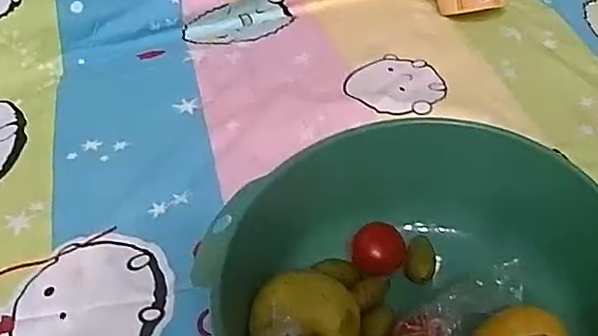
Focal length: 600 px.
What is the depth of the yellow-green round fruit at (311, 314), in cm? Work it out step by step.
Physical size ~ 5.3 cm
Edge pixels: (255, 298), (358, 329)
Size in pixels = sqrt((358 - 255)**2 + (329 - 298)**2) = 108 px
Distance from the camera = focal length * physical size / size in pixels = 600 * 5.3 / 108 = 29.4 cm
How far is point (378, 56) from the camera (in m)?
0.49
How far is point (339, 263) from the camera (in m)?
0.33
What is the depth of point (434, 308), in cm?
28.1
